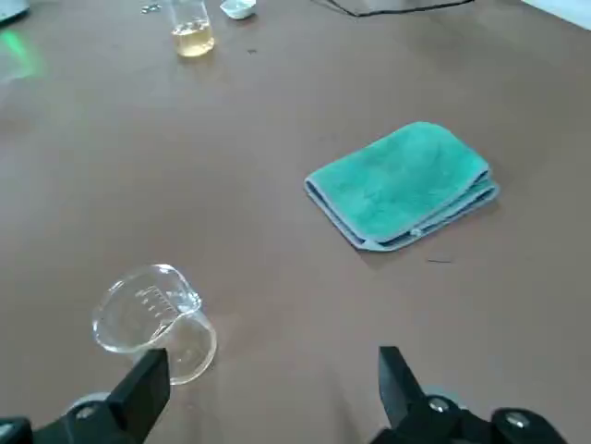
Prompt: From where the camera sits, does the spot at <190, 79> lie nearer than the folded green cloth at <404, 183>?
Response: no

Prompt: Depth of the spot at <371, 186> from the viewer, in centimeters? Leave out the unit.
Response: 33.5

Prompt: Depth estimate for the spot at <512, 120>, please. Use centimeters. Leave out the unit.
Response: 39.1

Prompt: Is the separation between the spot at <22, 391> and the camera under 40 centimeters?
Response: yes

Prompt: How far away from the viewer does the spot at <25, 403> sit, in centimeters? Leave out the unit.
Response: 26.3

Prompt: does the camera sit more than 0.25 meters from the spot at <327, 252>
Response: yes

